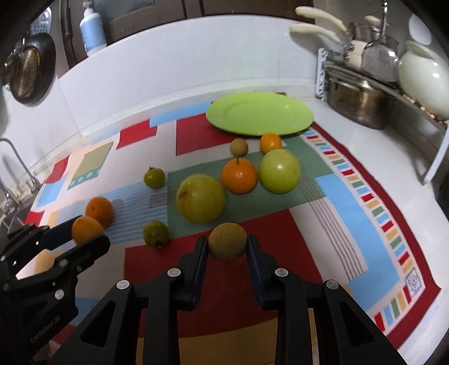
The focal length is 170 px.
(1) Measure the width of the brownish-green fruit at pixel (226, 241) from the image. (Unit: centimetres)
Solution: Around 2.5 cm.
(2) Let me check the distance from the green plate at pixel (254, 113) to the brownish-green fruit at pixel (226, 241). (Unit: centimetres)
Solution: Around 31.5 cm.
